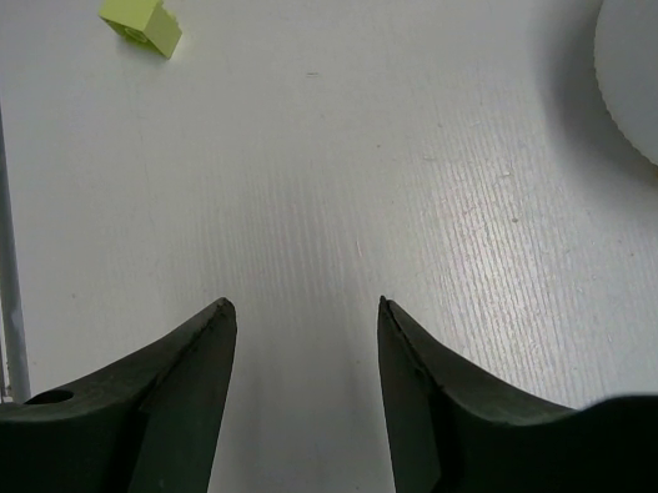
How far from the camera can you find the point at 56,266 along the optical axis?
0.966 feet

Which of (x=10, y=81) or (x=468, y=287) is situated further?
(x=10, y=81)

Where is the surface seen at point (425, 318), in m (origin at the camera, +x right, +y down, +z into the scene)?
(0.050, 0.038, 0.256)

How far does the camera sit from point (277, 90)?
0.285 metres

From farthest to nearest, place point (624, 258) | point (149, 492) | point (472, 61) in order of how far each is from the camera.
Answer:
point (472, 61)
point (624, 258)
point (149, 492)

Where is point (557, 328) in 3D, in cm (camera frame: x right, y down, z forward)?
(11.5, 4.2, 24.5)

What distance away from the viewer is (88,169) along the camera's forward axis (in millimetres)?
299

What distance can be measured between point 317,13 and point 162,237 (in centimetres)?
15.9

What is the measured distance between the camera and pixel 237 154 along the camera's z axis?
0.284m

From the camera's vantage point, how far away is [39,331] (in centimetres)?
29.1

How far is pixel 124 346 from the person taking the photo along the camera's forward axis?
0.922 feet

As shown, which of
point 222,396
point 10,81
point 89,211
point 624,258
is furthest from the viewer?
point 10,81

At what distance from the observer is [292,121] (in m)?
0.281

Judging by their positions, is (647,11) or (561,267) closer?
(647,11)

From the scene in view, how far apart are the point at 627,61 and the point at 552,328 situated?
126mm

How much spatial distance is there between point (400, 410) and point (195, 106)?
0.791 ft

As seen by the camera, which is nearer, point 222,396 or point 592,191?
point 222,396

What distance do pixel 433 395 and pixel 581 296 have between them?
199 mm

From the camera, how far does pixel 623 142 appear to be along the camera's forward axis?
251mm

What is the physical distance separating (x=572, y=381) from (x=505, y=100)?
0.491 feet

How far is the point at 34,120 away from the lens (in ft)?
1.015

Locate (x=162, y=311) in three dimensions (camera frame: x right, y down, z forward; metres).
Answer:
(-0.096, 0.037, 0.280)

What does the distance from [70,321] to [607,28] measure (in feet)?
1.049
